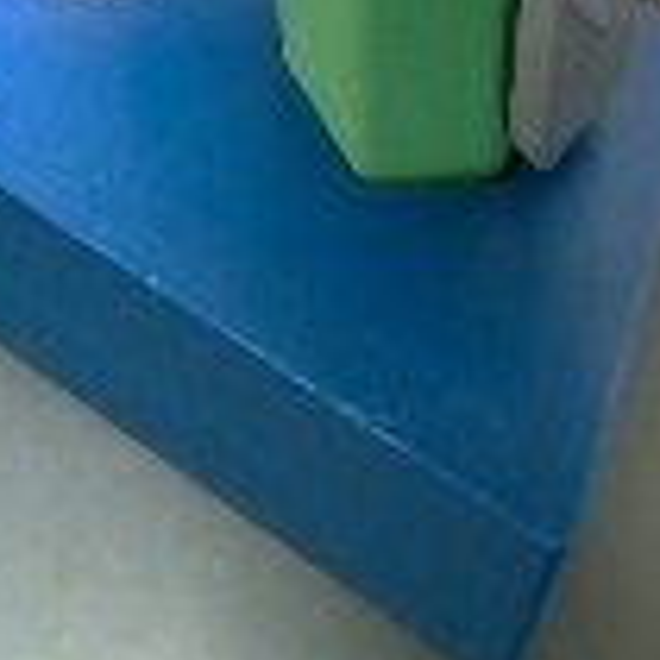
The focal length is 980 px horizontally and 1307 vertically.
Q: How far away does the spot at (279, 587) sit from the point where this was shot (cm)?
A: 17.5 centimetres.
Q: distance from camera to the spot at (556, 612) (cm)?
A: 17.3 centimetres.
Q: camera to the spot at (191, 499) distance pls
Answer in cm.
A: 18.0 centimetres.
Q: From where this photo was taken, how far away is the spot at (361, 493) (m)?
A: 0.146 metres.
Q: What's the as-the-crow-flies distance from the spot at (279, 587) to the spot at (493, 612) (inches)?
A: 1.7 inches.
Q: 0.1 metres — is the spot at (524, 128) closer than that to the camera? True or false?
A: False.
